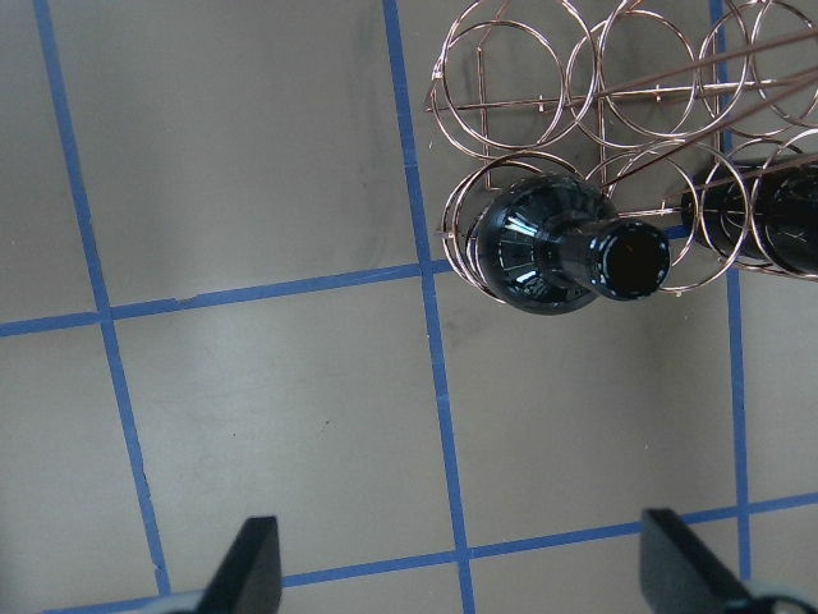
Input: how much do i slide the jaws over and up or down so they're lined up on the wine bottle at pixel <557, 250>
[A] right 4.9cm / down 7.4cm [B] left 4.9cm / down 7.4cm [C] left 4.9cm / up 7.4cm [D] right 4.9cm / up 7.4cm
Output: D
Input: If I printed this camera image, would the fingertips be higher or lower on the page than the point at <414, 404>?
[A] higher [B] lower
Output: B
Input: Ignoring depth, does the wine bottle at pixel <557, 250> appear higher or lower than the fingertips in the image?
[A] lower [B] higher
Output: B
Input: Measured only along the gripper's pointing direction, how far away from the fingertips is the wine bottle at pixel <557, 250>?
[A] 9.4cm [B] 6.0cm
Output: A
